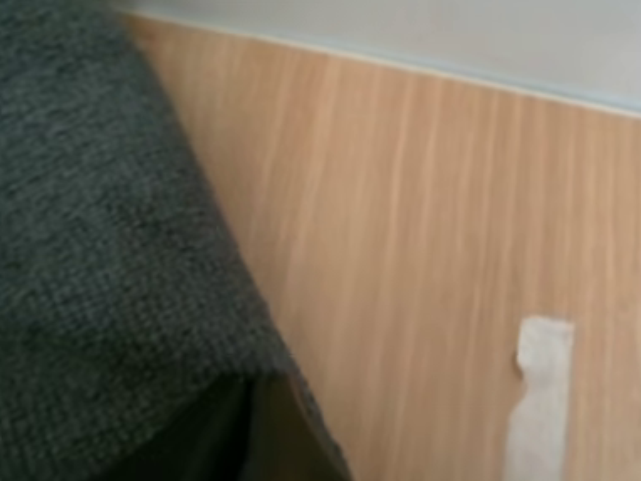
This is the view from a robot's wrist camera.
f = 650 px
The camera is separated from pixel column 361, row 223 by 0.140 meters.
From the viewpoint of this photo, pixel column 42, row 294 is 0.116 meters away.
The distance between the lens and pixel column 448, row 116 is 0.150 meters.
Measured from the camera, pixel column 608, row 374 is 0.130 meters away.
